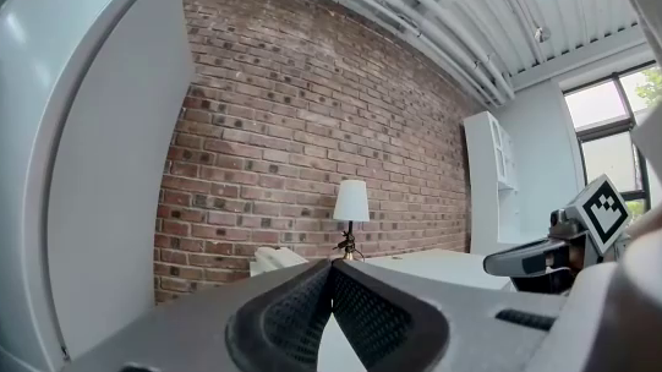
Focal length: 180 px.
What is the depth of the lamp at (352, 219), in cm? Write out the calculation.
Actual size ≈ 13.8 cm
Edges: (335, 219), (368, 219)
Size in pixels = 368 - 335 = 33 px
Distance = focal length × actual size / size in pixels = 180 × 13.8 / 33 = 75.3 cm
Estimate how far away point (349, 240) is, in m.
0.76
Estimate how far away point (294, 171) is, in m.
0.82
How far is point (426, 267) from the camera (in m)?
0.75
